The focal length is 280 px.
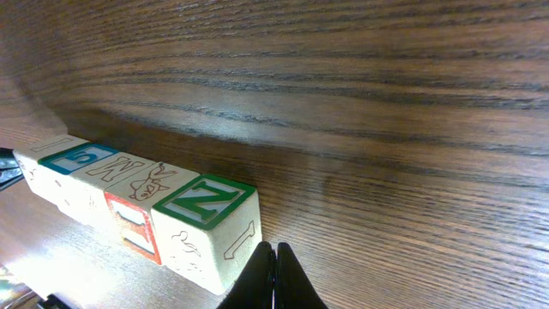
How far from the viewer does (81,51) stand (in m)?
0.14

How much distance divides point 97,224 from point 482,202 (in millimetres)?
156

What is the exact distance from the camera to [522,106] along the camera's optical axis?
60 millimetres

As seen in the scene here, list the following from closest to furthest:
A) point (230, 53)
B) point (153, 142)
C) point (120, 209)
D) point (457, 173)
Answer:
1. point (457, 173)
2. point (230, 53)
3. point (120, 209)
4. point (153, 142)

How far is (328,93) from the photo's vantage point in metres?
0.08

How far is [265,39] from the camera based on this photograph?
3.35 inches

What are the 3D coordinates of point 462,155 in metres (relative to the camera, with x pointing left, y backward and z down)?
(-0.048, -0.070, 0.001)

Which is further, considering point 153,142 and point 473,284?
point 153,142

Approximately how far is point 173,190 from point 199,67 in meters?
0.05

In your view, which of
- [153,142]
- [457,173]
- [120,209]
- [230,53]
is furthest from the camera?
[153,142]

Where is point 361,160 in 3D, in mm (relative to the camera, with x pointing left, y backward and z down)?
(-27, -85, 2)

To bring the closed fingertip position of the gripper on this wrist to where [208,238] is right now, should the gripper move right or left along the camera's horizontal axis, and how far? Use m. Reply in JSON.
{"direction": "left", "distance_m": 0.021}

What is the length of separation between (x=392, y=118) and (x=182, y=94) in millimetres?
81

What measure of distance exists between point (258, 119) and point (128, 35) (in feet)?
0.23

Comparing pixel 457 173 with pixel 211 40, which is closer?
pixel 457 173

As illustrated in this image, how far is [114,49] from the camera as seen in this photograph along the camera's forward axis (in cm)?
12.5

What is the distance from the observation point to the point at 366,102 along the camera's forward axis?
77 millimetres

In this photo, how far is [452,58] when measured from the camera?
0.06 metres

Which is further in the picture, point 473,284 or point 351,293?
point 351,293

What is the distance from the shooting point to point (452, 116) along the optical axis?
68mm

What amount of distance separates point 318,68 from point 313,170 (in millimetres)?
34

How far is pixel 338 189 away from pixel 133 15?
104mm

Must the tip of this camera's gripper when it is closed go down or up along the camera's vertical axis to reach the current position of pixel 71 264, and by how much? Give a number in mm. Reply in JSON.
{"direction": "down", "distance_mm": 95}

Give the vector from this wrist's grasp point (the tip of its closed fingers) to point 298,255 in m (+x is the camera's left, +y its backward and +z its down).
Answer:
(-0.011, -0.021, 0.007)

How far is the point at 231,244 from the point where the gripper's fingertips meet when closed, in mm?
16

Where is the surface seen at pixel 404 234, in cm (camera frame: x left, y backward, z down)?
(-4.2, -8.7, 2.5)

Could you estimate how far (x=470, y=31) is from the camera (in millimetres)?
60
